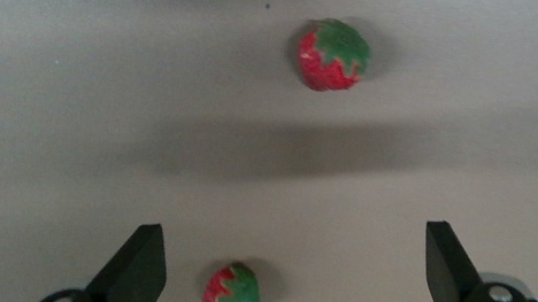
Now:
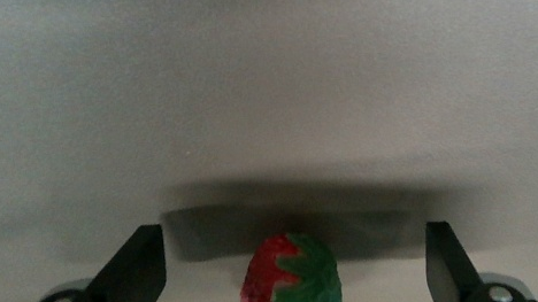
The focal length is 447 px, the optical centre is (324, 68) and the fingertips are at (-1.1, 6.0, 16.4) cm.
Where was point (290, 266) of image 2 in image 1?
[228, 286]
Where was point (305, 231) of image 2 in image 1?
[243, 266]
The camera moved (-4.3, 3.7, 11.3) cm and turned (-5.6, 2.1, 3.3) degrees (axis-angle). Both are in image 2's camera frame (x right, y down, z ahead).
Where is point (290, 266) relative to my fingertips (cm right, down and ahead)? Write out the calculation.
Match in image 1: (228, 286)
Lens distortion: small
Corrected for the turn = (228, 286) rotated by (5.6, -2.1, -3.3) degrees = (226, 241)
Shift in x = 226 - 290 = -64 px
Pixels from centre = 226 - 324 = -98 px
Depth = (focal length * move right - pixels from centre * move ahead) / shift = (447 * (-4.3) - (-98) * 11.3) / (-64) = (-1922.1 - (-1107.4)) / (-64) = -814.7 / (-64) = 12.7 cm
Right of the camera = (x - centre x) * depth / focal length = (290 - 324) * 12.7 / 447 = -1.0 cm
Down from the camera = (y - centre y) * depth / focal length = (266 - 68) * 12.7 / 447 = 5.6 cm
Offset = (right, down, depth) - fingertips = (-1.0, 5.6, 12.7) - (-1.1, 6.0, 16.4) = (0.1, -0.4, -3.7) cm
Would the fingertips close on that exact spot? maybe
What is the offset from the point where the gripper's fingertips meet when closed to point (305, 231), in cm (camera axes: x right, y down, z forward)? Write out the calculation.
Match in image 1: (243, 266)
Lens distortion: small
Corrected for the turn = (243, 266) rotated by (5.6, -2.1, -3.3) degrees = (239, 221)
Shift in x = 239 - 305 = -66 px
Pixels from centre = 239 - 324 = -85 px
Depth = (focal length * move right - pixels from centre * move ahead) / shift = (447 * (-4.3) - (-85) * 11.3) / (-66) = (-1922.1 - (-960.5)) / (-66) = -961.6 / (-66) = 14.6 cm
Right of the camera = (x - centre x) * depth / focal length = (305 - 324) * 14.6 / 447 = -0.6 cm
Down from the camera = (y - centre y) * depth / focal length = (231 - 68) * 14.6 / 447 = 5.3 cm
Offset = (right, down, depth) - fingertips = (-0.6, 5.3, 14.6) - (-1.1, 6.0, 16.4) = (0.5, -0.7, -1.8) cm
Would the fingertips close on that exact spot? yes
